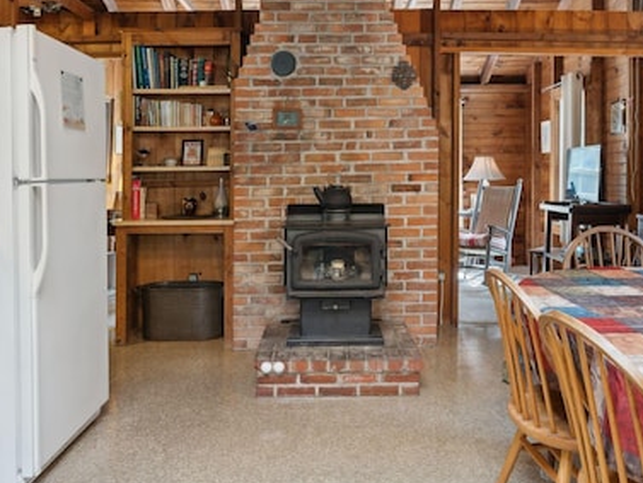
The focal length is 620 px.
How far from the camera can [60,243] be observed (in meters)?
2.53

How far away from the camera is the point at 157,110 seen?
4545 millimetres

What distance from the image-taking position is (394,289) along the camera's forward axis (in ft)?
13.7

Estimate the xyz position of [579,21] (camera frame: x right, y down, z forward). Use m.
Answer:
(1.90, -1.62, 4.43)

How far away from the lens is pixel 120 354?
417 centimetres

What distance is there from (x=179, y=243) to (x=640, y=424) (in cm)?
382

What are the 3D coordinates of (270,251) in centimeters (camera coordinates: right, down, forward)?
(-34, 6, 416)

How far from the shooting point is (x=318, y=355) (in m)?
3.37

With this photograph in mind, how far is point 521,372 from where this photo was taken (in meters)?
1.93

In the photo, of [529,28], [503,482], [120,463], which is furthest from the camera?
[529,28]

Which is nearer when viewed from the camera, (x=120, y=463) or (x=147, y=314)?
(x=120, y=463)

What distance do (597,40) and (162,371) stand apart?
381cm

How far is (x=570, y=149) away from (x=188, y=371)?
463 centimetres

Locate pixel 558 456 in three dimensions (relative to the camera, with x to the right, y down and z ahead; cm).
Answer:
(78, 70, 207)

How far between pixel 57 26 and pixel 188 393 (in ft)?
9.72

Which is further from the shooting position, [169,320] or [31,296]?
[169,320]

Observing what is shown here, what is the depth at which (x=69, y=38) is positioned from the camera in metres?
4.58

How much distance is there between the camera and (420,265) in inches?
164

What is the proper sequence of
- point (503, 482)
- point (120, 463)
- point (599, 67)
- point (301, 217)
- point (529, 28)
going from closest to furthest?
point (503, 482) < point (120, 463) < point (301, 217) < point (529, 28) < point (599, 67)

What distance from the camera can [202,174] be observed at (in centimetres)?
473

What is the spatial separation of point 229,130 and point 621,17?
3.03 metres

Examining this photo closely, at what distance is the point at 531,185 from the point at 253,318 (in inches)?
210

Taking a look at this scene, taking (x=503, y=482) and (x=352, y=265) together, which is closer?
(x=503, y=482)
